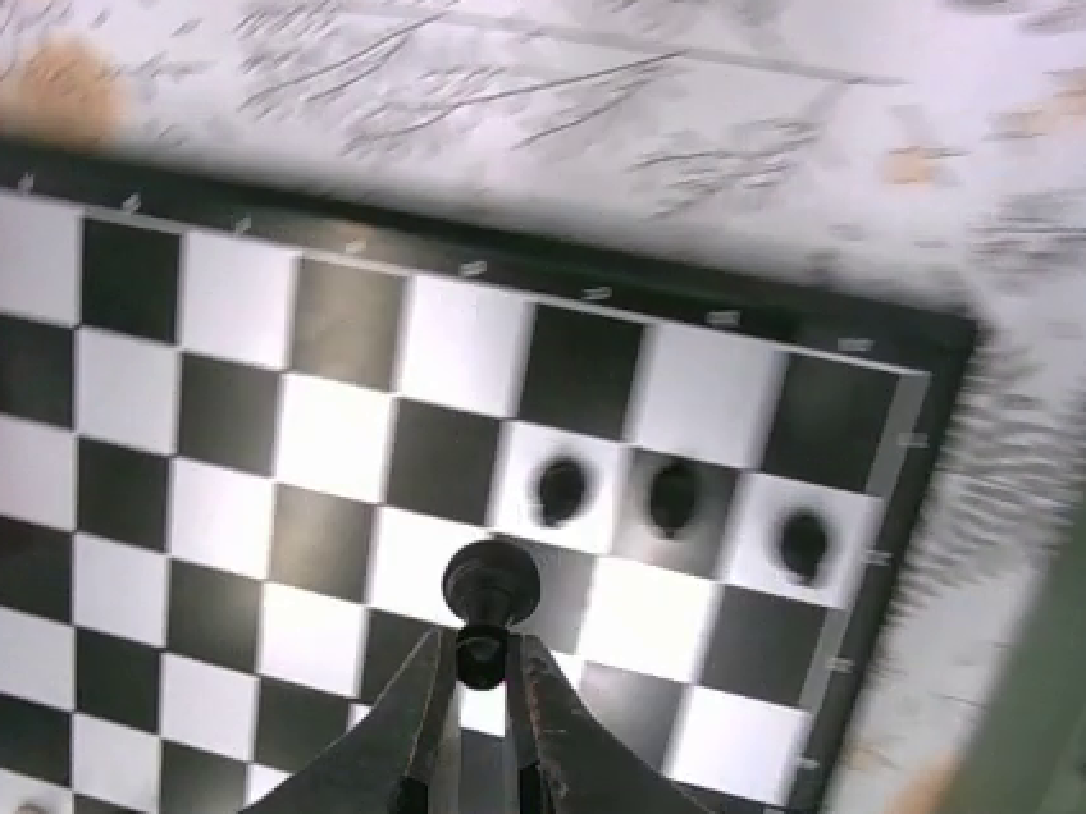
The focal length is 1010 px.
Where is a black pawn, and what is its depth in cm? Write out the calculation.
Position in the image: (493, 582)
Opposite edges: (461, 619), (536, 605)
Span in the image = sqrt((536 - 461)**2 + (619 - 605)**2) = 76 px
Physical span ~ 1.2 cm
Depth = focal length * physical span / span in the image = 1010 * 1.2 / 76 = 15.9 cm
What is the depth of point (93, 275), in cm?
27.5
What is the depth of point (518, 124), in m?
0.26
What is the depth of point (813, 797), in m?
0.28
